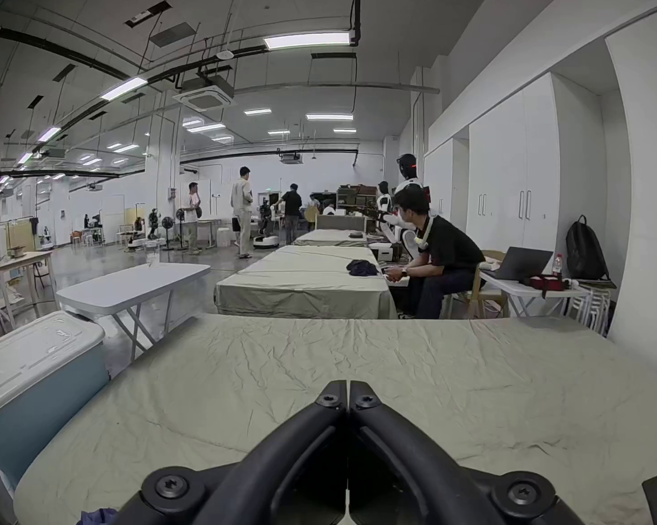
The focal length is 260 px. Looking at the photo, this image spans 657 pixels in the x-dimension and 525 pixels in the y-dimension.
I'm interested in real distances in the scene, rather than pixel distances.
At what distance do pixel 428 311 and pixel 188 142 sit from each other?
8.621 meters

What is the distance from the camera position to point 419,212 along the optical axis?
1.632 meters

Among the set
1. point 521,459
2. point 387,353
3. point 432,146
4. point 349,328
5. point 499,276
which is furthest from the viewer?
point 432,146

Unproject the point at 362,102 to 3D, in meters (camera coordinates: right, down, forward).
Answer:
(0.916, -4.808, 6.685)

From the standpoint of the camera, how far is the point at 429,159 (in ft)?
16.196

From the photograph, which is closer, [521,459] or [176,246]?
[521,459]

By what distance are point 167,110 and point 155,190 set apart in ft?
8.015

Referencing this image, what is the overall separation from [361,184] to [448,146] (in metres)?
3.675

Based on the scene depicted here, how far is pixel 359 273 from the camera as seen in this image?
190.1 cm

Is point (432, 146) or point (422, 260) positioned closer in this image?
point (422, 260)

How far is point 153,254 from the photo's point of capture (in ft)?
3.465

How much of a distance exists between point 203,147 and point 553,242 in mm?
8737

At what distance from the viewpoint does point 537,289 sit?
100.4 cm

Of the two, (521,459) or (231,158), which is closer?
(521,459)

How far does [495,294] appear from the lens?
1.542m

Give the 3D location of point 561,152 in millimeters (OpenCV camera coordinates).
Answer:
(1760, -880, 1292)

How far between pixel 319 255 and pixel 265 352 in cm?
189.9

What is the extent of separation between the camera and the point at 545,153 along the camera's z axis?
1.472 m

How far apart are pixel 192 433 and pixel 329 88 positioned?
7691 mm

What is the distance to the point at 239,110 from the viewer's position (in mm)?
6841

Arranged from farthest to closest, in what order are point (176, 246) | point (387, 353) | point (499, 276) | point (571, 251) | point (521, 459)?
point (176, 246) > point (571, 251) > point (499, 276) > point (387, 353) > point (521, 459)

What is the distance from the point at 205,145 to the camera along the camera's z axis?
23.129 feet

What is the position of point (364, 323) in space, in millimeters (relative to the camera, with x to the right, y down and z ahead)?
(148, 260, 1053)
